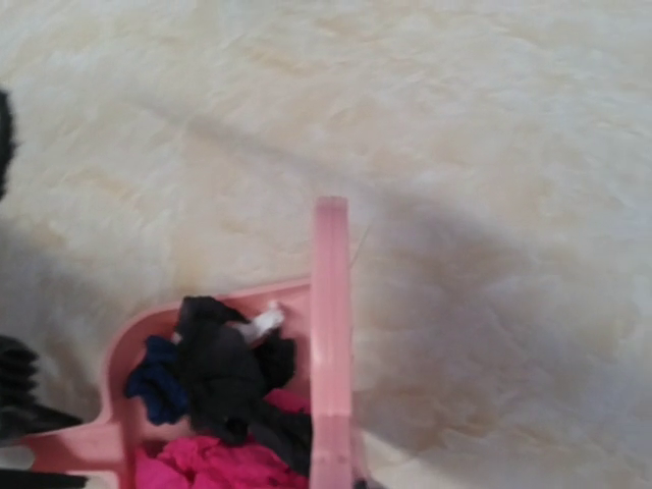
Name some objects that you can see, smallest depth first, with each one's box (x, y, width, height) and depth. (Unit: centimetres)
bright pink cloth: [135, 390, 174, 99], 23.5 cm
black cloth: [176, 297, 137, 179], 24.3 cm
navy blue cloth: [125, 336, 63, 90], 26.6 cm

